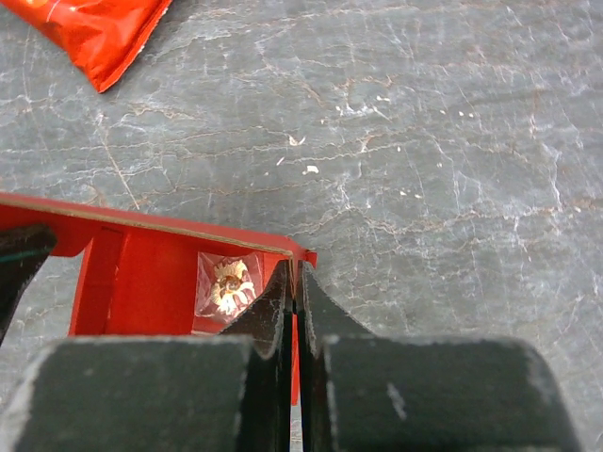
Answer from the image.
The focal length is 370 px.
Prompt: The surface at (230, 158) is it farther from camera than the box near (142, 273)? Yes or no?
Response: Yes

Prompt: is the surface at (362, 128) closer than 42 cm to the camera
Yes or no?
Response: Yes

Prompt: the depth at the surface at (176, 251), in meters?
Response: 0.219 m

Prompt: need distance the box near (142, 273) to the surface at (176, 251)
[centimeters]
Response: 2.3 cm

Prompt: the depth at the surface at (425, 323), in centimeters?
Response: 23.1 cm

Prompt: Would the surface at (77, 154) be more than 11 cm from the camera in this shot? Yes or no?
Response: Yes

